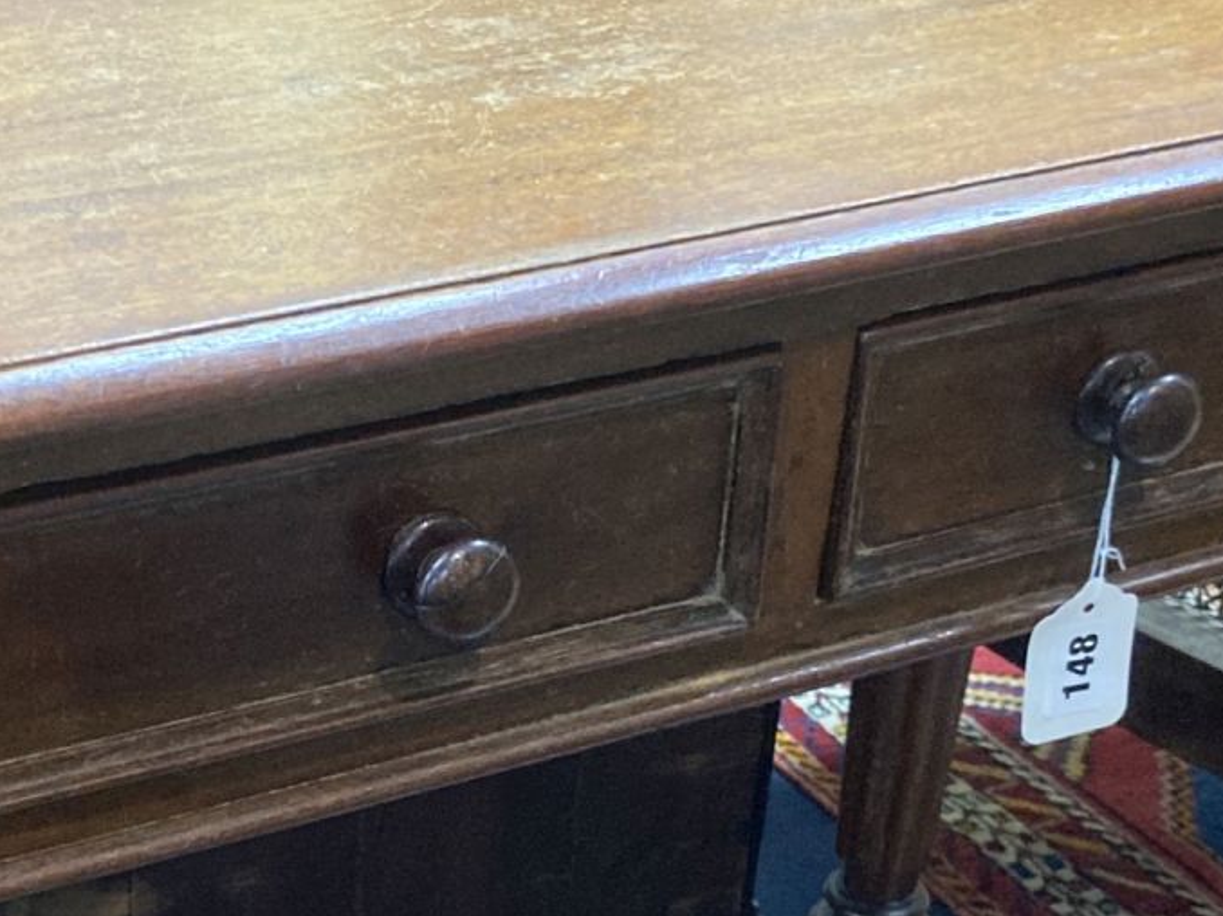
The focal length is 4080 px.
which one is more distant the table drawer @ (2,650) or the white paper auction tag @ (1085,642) the white paper auction tag
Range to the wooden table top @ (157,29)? 1291 millimeters
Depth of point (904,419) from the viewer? 1244 millimeters
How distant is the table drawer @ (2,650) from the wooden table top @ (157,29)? 254 millimeters
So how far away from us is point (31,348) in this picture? 1098 millimeters
